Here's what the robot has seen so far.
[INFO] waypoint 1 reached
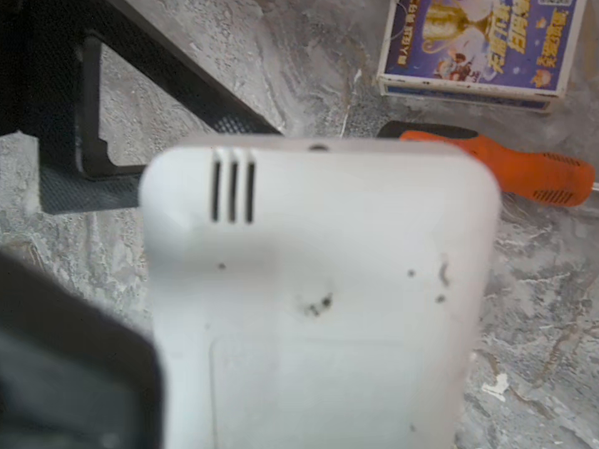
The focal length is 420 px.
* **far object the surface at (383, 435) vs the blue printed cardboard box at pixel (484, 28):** the blue printed cardboard box at pixel (484, 28)
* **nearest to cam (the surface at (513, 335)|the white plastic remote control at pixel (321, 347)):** the white plastic remote control at pixel (321, 347)
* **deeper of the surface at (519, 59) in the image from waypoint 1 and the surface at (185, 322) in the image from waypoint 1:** the surface at (519, 59) in the image from waypoint 1
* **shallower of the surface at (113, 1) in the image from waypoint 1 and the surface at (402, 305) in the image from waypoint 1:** the surface at (402, 305) in the image from waypoint 1
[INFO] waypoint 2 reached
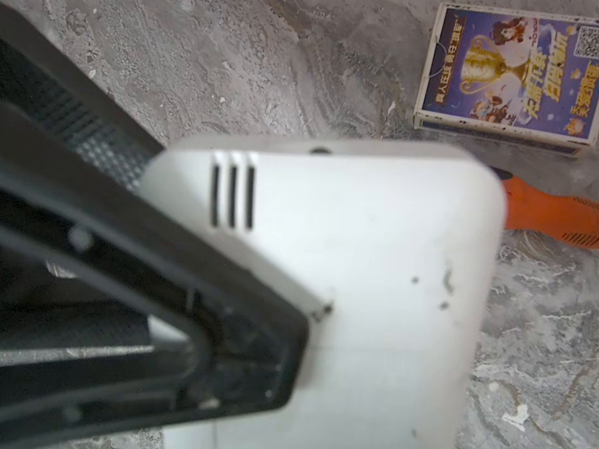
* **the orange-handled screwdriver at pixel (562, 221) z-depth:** 8 inches
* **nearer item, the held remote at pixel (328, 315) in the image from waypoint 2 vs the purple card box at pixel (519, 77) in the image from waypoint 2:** the held remote
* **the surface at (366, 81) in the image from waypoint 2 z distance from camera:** 10 inches
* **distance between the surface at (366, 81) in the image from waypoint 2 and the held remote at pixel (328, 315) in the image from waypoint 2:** 9 inches
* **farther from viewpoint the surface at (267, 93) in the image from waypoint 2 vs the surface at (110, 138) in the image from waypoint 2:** the surface at (267, 93) in the image from waypoint 2
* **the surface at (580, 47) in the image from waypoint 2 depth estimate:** 9 inches
